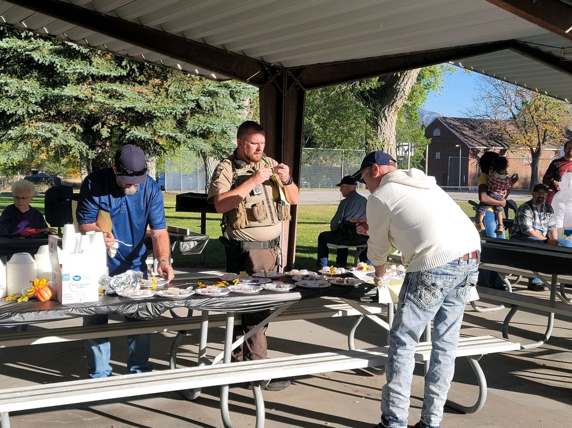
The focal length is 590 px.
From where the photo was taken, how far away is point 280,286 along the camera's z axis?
3.76m

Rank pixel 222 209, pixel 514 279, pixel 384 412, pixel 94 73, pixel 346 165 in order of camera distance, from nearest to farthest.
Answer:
pixel 384 412 → pixel 222 209 → pixel 514 279 → pixel 94 73 → pixel 346 165

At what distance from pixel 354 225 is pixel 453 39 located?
2.74 m

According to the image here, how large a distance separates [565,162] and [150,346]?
6086 mm

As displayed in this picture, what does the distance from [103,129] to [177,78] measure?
8.27 ft

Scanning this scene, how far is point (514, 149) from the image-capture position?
4094 centimetres

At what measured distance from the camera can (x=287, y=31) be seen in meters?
6.17

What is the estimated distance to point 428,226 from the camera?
3.12 meters

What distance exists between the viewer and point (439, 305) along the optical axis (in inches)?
127

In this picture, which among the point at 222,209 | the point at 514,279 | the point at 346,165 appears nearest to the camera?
the point at 222,209

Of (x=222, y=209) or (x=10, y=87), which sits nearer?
(x=222, y=209)

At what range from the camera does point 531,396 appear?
4.24 m

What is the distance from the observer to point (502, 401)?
4.12m

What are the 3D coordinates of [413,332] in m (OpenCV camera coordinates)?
(0.69, 0.64, 3.20)

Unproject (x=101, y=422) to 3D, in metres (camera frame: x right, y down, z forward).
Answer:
(-1.14, 1.28, 3.67)

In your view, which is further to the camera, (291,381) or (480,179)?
(480,179)

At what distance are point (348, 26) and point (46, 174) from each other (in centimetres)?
3168

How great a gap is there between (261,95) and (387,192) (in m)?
4.53

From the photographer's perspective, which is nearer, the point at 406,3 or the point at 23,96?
the point at 406,3

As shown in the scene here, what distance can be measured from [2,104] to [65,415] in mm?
14296

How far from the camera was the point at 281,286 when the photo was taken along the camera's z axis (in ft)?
12.3

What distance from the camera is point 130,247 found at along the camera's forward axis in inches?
158

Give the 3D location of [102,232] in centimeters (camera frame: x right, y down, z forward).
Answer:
(-115, 12, 373)
